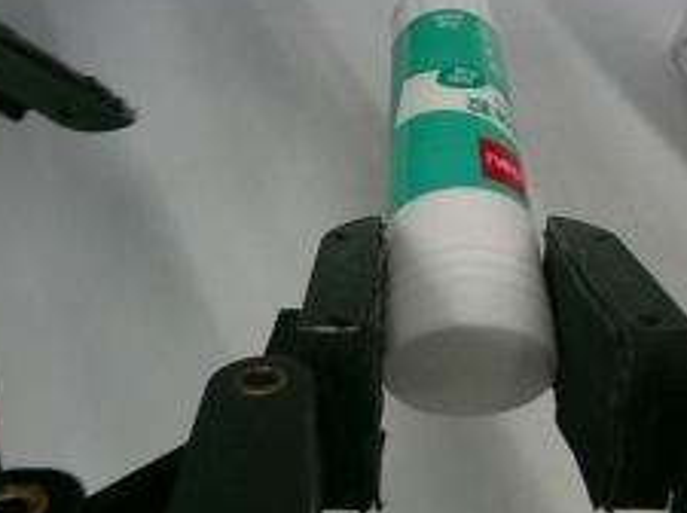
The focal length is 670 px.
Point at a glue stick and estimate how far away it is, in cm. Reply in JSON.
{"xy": [471, 361], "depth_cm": 7.9}
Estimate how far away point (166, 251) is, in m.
0.195
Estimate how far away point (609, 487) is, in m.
0.073
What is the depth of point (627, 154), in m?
0.191
